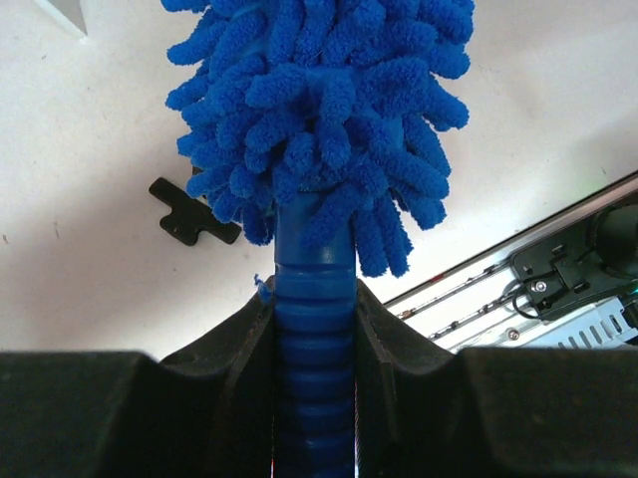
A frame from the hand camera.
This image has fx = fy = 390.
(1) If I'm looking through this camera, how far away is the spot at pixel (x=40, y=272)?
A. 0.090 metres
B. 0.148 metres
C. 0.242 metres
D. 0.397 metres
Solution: D
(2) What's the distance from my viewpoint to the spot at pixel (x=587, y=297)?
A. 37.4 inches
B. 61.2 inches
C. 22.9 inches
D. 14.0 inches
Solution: D
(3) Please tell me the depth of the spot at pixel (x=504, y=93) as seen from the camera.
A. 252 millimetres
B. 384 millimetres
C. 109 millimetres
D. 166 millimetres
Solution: B
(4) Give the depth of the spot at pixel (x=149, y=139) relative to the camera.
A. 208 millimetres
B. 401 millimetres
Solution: B
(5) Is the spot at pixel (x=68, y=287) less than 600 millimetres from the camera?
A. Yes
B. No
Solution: A
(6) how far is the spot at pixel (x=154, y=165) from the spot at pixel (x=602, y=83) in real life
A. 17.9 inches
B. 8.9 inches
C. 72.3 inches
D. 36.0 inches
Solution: A
